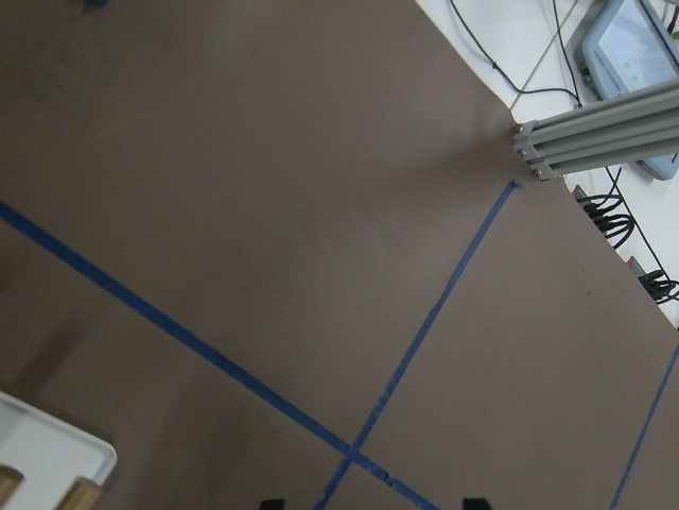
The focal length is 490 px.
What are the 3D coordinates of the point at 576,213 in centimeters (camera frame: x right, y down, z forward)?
(29.5, -5.6, 61.5)

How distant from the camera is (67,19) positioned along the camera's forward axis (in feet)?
1.150

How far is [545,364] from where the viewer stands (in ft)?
1.906

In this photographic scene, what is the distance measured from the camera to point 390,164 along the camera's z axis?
1.579ft

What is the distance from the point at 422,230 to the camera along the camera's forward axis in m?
0.498

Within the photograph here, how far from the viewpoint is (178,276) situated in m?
0.382

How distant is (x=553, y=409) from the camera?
0.585 meters

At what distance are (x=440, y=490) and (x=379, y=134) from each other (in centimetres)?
36.1

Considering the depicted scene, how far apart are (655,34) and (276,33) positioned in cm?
75.5

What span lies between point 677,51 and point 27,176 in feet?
3.364

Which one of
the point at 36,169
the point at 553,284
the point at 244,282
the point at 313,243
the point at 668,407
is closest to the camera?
the point at 36,169

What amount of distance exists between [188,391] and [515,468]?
0.379 m

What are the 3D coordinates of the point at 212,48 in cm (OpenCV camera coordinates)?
(-10.3, -17.0, 40.1)

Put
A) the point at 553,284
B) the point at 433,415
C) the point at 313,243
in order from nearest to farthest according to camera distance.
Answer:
1. the point at 313,243
2. the point at 433,415
3. the point at 553,284

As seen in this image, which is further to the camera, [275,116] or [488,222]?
[488,222]

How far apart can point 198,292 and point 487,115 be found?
36.6 centimetres

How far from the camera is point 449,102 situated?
519 mm

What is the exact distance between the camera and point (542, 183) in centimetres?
58.6

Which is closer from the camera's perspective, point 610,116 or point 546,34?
point 610,116

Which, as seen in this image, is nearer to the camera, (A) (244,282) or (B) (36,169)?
(B) (36,169)

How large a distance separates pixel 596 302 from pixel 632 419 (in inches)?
6.91

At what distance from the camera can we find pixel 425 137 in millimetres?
503

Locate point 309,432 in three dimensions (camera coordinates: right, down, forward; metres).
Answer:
(-0.027, 0.153, 0.432)
